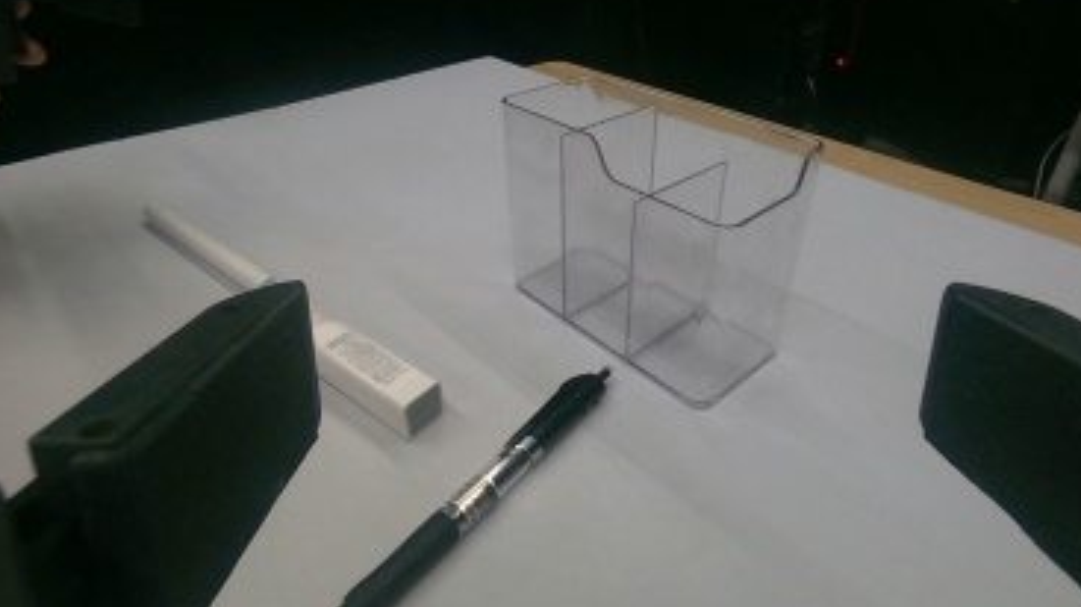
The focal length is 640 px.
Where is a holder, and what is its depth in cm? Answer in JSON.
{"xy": [678, 269], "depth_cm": 23.8}
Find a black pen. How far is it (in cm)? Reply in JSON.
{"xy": [572, 408], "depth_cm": 25.2}
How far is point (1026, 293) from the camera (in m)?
0.33
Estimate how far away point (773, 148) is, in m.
0.26
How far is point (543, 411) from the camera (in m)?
0.25
